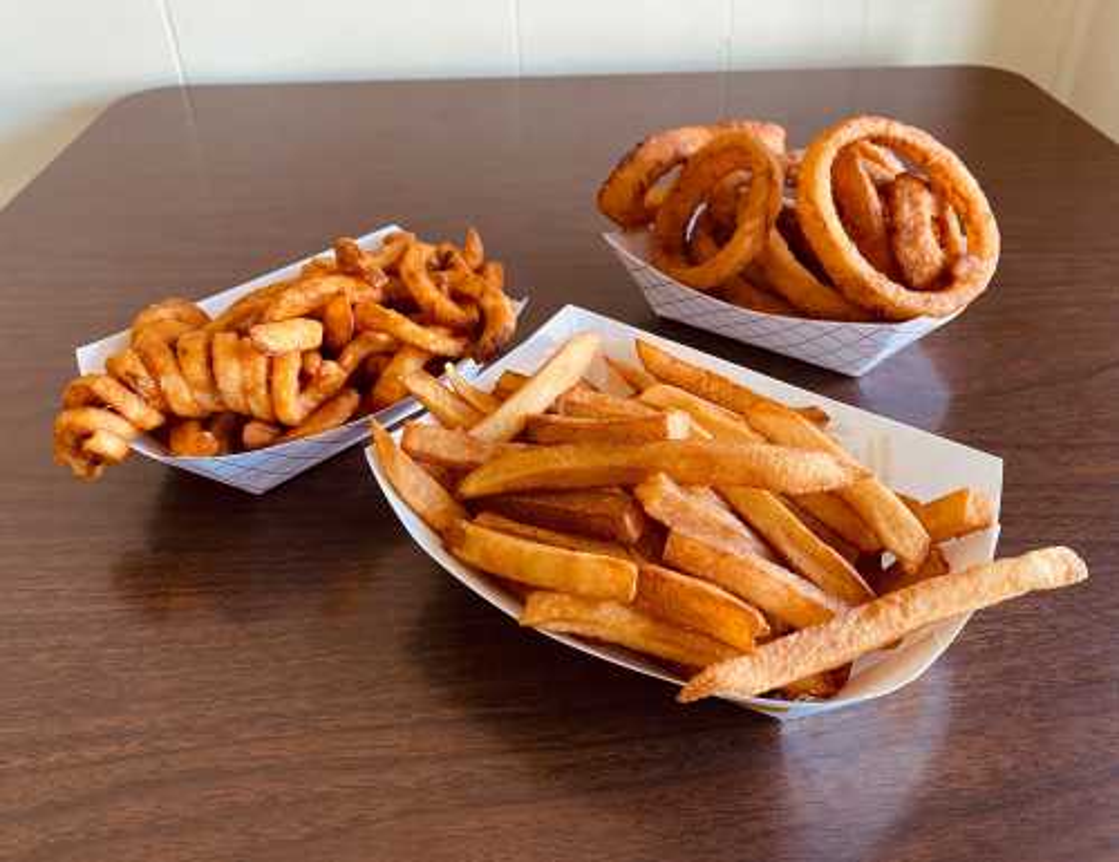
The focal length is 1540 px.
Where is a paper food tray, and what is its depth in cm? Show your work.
Location: (858, 435)
Edges: (370, 448), (992, 556)
Span in pixels = √((992 − 370)² + (556 − 448)²) = 631 px
True span ≈ 17.1 cm
Distance = focal length × true span / span in pixels = 1540 × 17.1 / 631 = 41.7 cm
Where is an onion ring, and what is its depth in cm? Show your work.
Location: (851, 256)
Edges: (811, 144), (979, 294)
Span in pixels = √((979 − 811)² + (294 − 144)²) = 225 px
True span ≈ 7.0 cm
Distance = focal length × true span / span in pixels = 1540 × 7.0 / 225 = 47.9 cm
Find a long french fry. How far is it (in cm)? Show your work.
Location: (885, 623)
Edges: (679, 695), (1077, 556)
Span in pixels = √((1077 − 679)² + (695 − 556)²) = 422 px
True span ≈ 9.5 cm
Distance = focal length × true span / span in pixels = 1540 × 9.5 / 422 = 34.7 cm
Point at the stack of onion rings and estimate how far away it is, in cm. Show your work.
Location: (826, 225)
Edges: (598, 193), (997, 242)
Span in pixels = √((997 − 598)² + (242 − 193)²) = 402 px
True span ≈ 12.8 cm
Distance = focal length × true span / span in pixels = 1540 × 12.8 / 402 = 49.0 cm
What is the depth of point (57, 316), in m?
0.540
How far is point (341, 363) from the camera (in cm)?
43.8
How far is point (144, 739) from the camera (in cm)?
36.8
